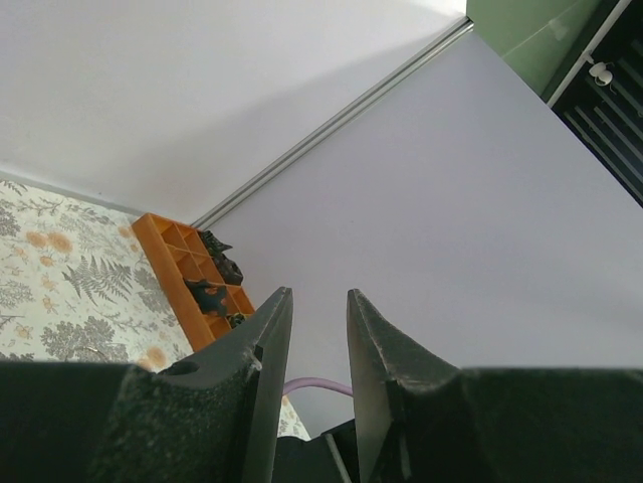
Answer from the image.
### please estimate depth for pixel x=611, y=65
I'd say 208 cm.

### Find which of pixel x=327, y=424 and pixel x=67, y=164 lies farther from the camera.
Probably pixel x=327, y=424.

### Pixel x=198, y=317 and pixel x=306, y=426: which is further from the camera?
I think pixel x=306, y=426.

### Tell me the distance from the viewpoint to pixel x=439, y=34.
Maybe 102 cm.

### How far from the camera would you say pixel x=436, y=191 is?
The depth is 100 cm.

### What distance separates pixel x=198, y=317 from pixel x=67, y=164?
36 cm

### Pixel x=439, y=34 is how far from pixel x=436, y=191?
Roughly 42 cm in a straight line.

